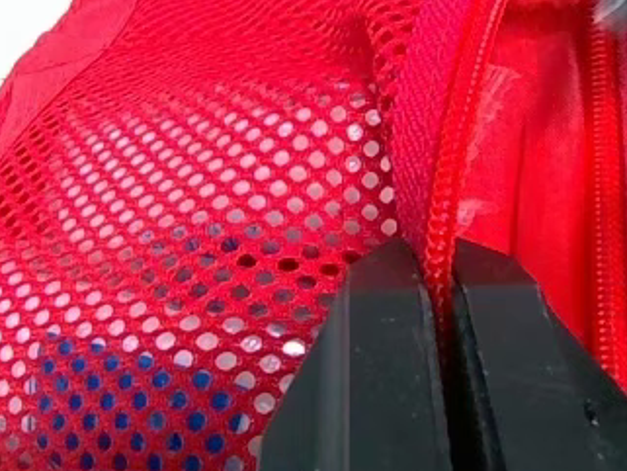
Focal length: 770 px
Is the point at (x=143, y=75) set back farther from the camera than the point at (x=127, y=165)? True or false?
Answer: True
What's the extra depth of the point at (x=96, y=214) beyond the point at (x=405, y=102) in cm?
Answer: Behind the point at (x=405, y=102), at a greater camera distance, sits the point at (x=96, y=214), by 2.5 cm.
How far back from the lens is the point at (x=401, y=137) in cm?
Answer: The camera depth at the point at (x=401, y=137) is 9.8 cm.
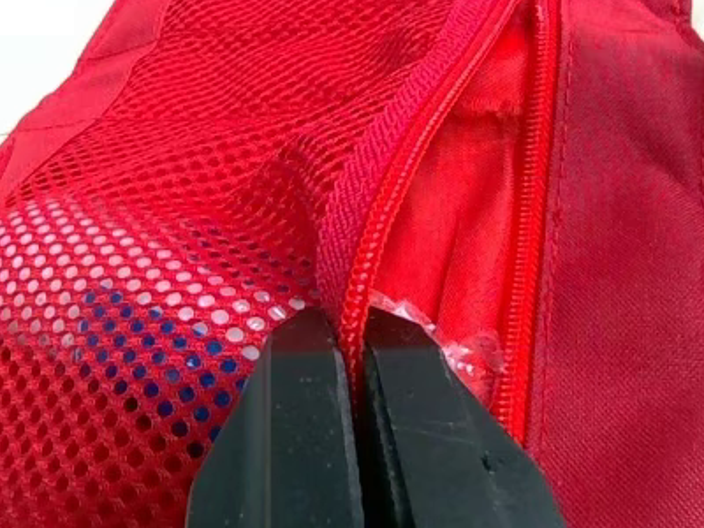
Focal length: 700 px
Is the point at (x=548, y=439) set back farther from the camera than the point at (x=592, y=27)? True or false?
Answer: False
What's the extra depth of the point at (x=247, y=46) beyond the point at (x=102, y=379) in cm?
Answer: Behind the point at (x=102, y=379), at a greater camera distance, sits the point at (x=247, y=46), by 6.2 cm.
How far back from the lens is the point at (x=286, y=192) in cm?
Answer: The camera depth at the point at (x=286, y=192) is 11.8 cm.
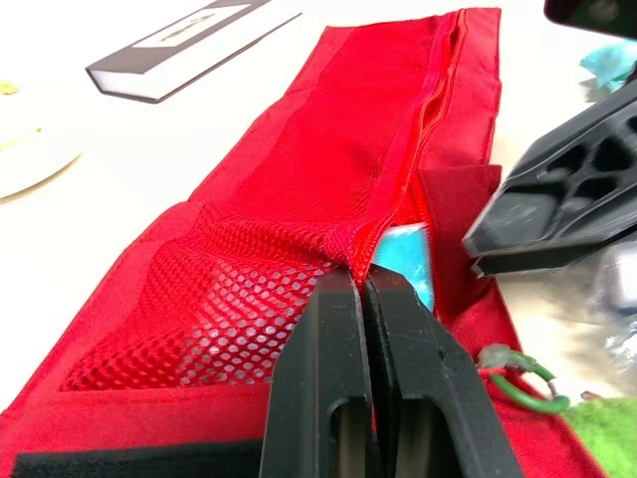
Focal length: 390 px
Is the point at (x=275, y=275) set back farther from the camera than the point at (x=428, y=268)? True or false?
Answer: False
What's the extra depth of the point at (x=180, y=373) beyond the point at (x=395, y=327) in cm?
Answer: Behind the point at (x=395, y=327), at a greater camera distance, sits the point at (x=180, y=373), by 3.5 cm.
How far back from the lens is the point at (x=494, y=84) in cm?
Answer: The camera depth at the point at (x=494, y=84) is 26.2 cm.
